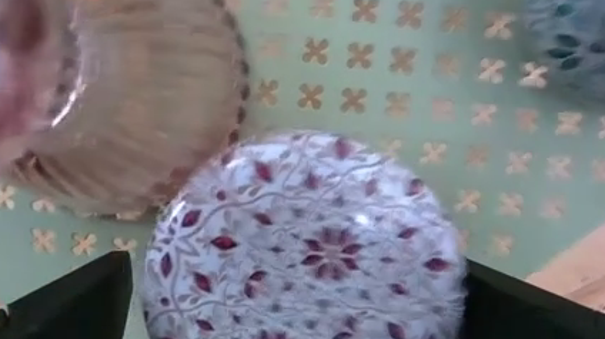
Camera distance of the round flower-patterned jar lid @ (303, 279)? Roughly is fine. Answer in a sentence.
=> It's about 8 cm away.
